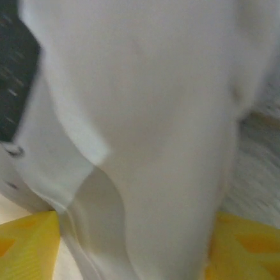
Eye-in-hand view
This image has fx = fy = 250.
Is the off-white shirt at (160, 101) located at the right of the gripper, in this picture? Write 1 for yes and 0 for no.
1

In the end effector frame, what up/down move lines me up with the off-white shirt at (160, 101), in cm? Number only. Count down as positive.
-4.7

